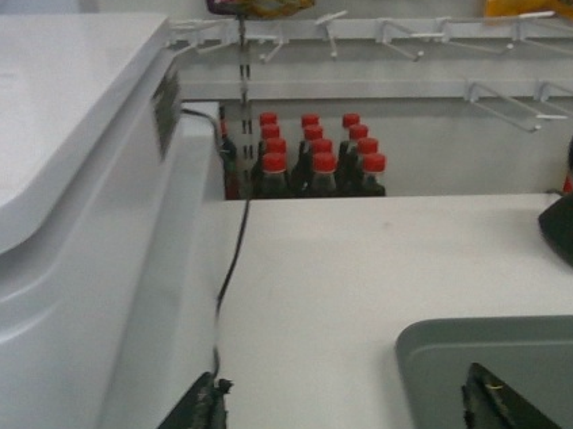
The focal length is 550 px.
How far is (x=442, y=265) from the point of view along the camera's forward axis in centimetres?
46.5

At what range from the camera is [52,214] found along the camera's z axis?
140mm

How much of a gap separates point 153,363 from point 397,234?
36.3cm

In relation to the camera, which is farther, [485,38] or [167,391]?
[485,38]

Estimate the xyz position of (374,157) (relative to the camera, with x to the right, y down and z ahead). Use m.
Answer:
(0.123, -0.079, 0.775)

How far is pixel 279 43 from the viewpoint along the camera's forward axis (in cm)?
96.9

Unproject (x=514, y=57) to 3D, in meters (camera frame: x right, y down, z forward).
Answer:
(0.408, -0.282, 1.001)

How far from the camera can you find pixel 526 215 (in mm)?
549

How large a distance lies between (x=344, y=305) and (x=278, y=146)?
0.461m

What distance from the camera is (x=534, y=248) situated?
491 mm

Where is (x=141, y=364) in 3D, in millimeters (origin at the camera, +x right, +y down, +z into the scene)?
(-50, 52, 185)

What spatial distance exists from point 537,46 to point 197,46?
0.604 meters

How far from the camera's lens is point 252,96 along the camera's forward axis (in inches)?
40.47

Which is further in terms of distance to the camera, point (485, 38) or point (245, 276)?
point (485, 38)

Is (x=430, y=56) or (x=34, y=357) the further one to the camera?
(x=430, y=56)

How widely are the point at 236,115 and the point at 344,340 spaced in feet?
2.419

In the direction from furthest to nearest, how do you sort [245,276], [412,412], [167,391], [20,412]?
[245,276] > [412,412] > [167,391] > [20,412]

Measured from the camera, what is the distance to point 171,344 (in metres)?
0.198

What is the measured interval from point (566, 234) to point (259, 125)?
68.0cm

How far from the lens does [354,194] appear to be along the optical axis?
80.3 centimetres

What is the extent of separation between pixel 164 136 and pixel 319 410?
0.592ft

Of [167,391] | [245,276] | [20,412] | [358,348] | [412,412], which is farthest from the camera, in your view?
[245,276]

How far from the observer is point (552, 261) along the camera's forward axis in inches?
18.49
